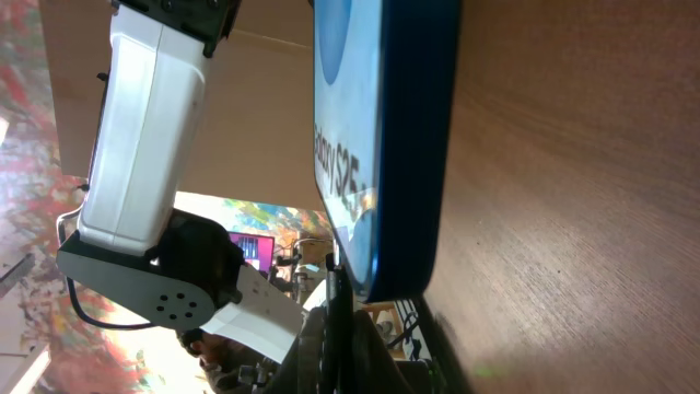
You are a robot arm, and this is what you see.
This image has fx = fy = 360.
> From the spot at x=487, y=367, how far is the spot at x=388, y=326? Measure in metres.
around 0.284 m
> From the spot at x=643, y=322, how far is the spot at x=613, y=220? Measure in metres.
around 0.079 m
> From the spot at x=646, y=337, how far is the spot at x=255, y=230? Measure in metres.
around 2.416 m
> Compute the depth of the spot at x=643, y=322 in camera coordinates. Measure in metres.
around 0.254 m
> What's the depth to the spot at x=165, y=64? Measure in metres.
around 0.232 m
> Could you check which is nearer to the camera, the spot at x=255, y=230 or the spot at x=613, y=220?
the spot at x=613, y=220
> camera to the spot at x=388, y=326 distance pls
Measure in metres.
around 0.680 m
